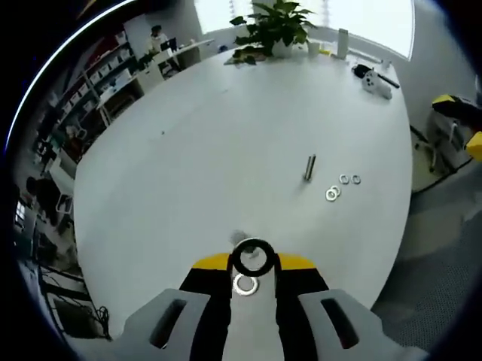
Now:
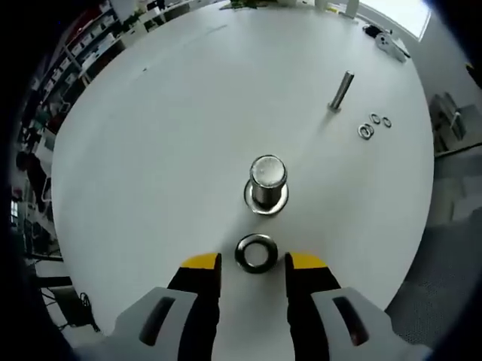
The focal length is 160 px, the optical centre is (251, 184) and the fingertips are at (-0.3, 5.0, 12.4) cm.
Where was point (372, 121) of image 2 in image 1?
[341, 182]
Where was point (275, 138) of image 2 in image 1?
[258, 208]
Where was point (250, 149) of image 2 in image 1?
[239, 216]
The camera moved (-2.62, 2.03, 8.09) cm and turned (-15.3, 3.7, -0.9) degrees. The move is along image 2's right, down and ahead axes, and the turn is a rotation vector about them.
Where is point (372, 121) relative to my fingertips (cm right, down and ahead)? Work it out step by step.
In image 1: (341, 182)
Lens distortion: too large to triangulate
Depth by eye ≈ 15.6 cm
Right of the camera ≈ 16.3 cm
Down from the camera ≈ -8.4 cm
From the fingertips = (right, down, depth) − fingertips = (16.3, -8.4, 15.6) − (-0.3, 5.0, 12.4) = (16.6, -13.4, 3.2) cm
Between the fingers? no
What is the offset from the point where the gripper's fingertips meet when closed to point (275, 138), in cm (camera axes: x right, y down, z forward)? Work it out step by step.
In image 1: (258, 208)
Lens distortion: too large to triangulate
Depth by eye ≈ 15.5 cm
Right of the camera ≈ 2.4 cm
Down from the camera ≈ -4.6 cm
From the fingertips = (right, down, depth) − fingertips = (2.4, -4.6, 15.5) − (-0.3, 5.0, 12.4) = (2.7, -9.6, 3.1) cm
Between the fingers? no
